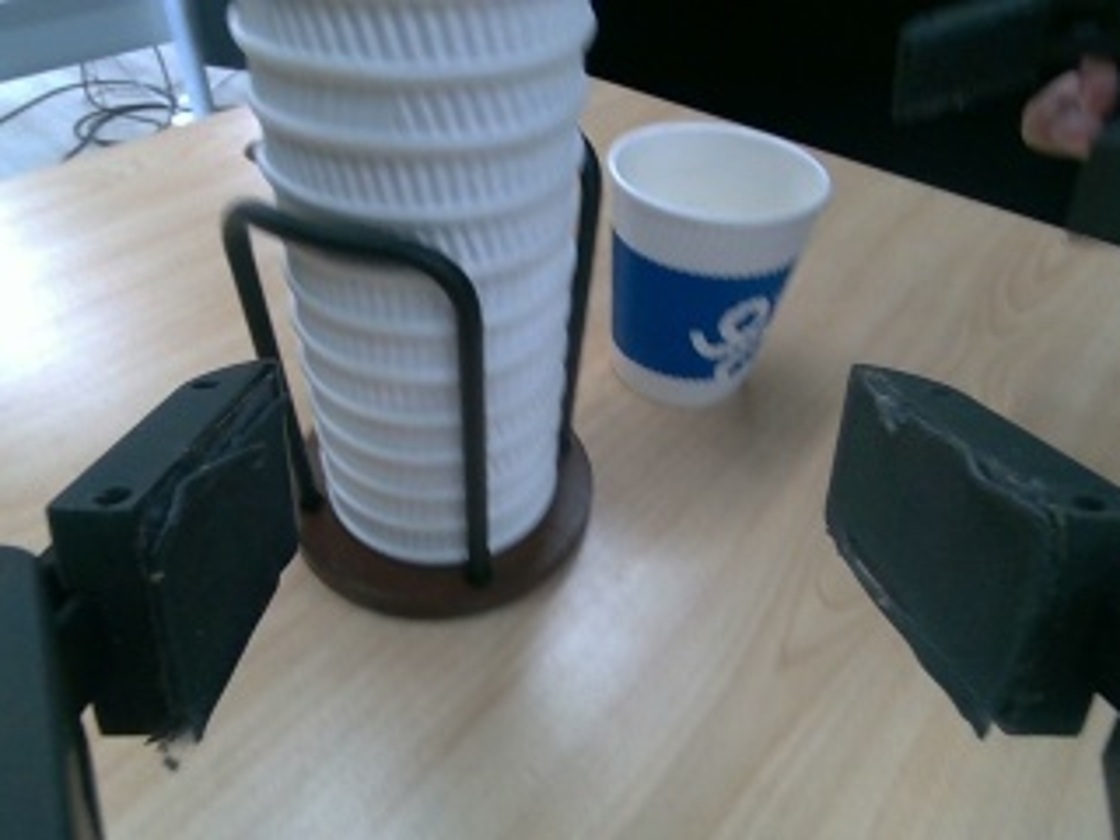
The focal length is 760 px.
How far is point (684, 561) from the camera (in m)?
0.258
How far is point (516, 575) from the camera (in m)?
0.239
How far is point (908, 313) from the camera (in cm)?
36.9
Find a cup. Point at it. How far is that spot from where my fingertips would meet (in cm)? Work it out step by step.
Where the fingertips would meet: pixel (547, 387), depth ≈ 10.8 cm
Cup: pixel (722, 187), depth ≈ 30.6 cm
Ahead = object depth − fingertip depth = 30.6 − 10.8 = 19.8 cm
Right of the fingertips ≈ 7.9 cm
Down from the fingertips ≈ -9.0 cm
Total distance = √(ahead² + right² + down²) = √(19.8² + 7.9² + (-9.0)²) = 23.1 cm
